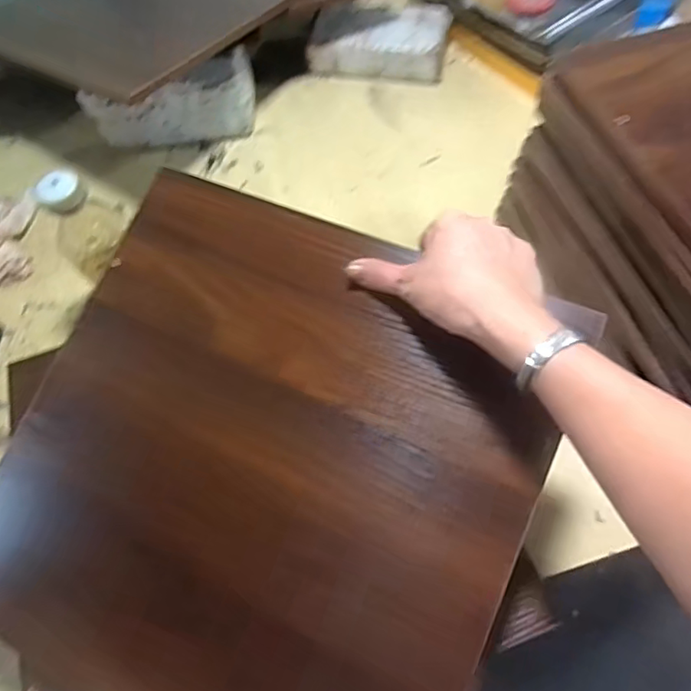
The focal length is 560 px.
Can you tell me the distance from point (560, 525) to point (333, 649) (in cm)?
27.1

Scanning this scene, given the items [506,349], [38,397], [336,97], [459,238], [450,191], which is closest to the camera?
[506,349]

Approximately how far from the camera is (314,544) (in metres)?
0.388

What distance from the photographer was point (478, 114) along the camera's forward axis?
0.792 meters

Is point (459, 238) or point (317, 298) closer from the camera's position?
point (459, 238)

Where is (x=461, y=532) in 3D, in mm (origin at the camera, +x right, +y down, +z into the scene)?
(74, 118, 360)

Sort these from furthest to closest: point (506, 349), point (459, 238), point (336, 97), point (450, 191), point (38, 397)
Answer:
point (336, 97) > point (450, 191) > point (38, 397) > point (459, 238) > point (506, 349)

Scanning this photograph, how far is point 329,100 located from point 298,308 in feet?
1.748

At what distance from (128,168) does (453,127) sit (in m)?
0.474

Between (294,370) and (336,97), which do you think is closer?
(294,370)

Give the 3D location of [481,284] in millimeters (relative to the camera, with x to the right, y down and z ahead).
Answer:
(83, -37, 336)

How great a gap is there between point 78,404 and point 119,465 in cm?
6.0

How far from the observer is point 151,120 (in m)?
0.754

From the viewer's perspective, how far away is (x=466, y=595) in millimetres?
351

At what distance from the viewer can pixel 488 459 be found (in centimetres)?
36.5

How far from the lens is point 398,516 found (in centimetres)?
37.1

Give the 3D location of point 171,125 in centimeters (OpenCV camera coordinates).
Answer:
(-24.1, -30.6, 76.4)

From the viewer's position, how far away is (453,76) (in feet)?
2.765

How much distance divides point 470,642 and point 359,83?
772mm

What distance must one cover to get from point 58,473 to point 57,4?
782 mm

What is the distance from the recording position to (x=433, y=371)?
0.385 m

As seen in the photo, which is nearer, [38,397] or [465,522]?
[465,522]

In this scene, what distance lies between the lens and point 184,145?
0.795 meters
